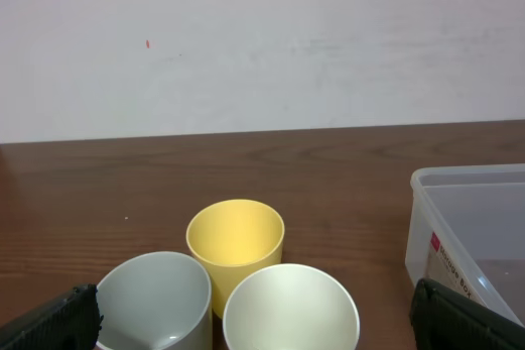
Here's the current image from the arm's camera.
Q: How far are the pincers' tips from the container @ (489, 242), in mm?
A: 315 mm
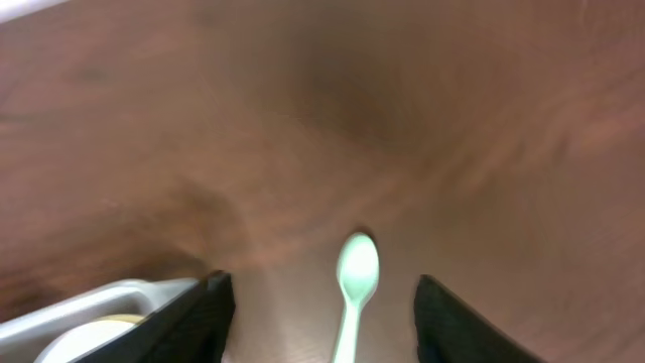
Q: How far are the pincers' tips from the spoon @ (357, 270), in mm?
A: 193 mm
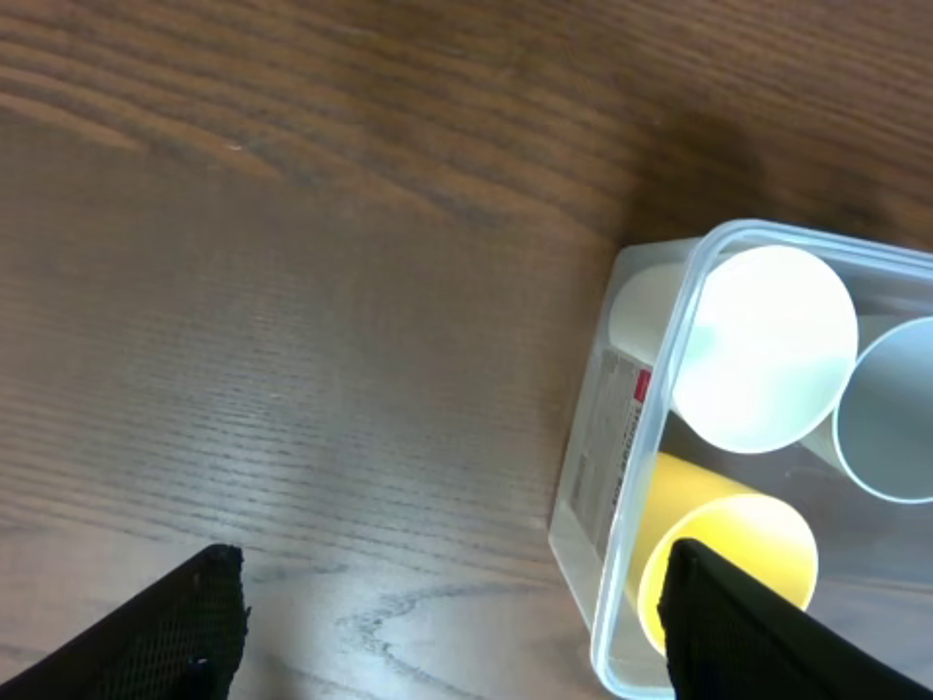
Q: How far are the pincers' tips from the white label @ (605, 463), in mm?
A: 213 mm
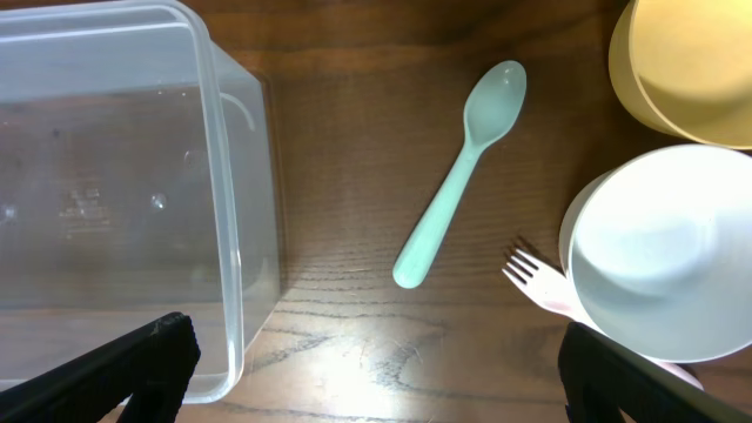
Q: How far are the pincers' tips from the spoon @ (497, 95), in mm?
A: 196 mm
